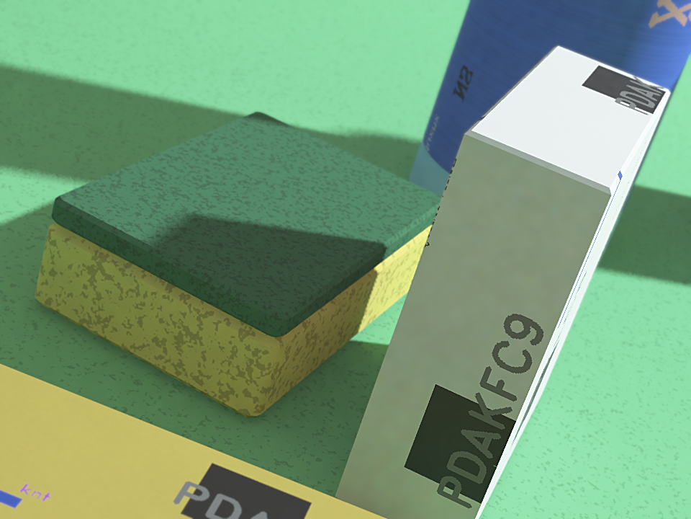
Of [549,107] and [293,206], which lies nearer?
[549,107]

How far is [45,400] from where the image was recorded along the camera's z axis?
20.4cm

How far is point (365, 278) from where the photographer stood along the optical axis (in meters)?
0.310

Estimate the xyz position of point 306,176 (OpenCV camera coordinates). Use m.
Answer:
(-0.010, -0.021, 0.332)

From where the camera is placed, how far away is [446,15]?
1.974ft

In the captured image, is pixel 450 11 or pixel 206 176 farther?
pixel 450 11

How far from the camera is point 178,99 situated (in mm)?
425

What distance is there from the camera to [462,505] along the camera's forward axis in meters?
0.256

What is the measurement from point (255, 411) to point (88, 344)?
0.041m

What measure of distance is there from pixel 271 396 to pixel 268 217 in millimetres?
45

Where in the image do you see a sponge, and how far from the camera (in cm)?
[236, 256], 28.5 cm

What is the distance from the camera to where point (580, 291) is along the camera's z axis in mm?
280

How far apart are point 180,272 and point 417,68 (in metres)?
0.266

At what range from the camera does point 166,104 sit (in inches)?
16.49

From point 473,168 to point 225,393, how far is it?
0.081 metres

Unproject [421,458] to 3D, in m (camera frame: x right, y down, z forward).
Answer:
(0.015, 0.038, 0.256)

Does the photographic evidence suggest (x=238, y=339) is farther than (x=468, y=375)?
Yes

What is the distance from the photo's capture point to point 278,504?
0.649ft
